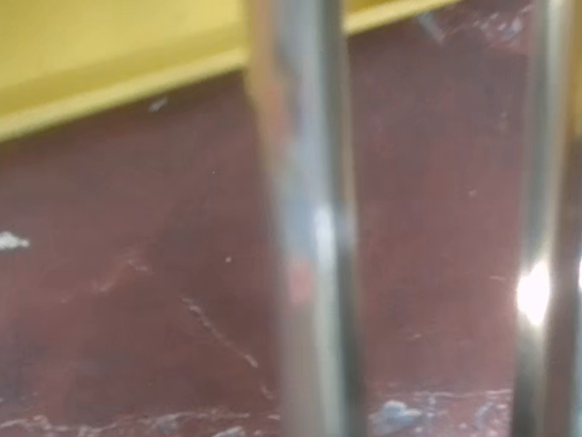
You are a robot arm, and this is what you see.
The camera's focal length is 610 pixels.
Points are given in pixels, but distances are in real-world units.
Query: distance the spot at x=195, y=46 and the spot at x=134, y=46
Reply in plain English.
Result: Close to 1.2 cm.
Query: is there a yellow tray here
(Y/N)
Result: Y
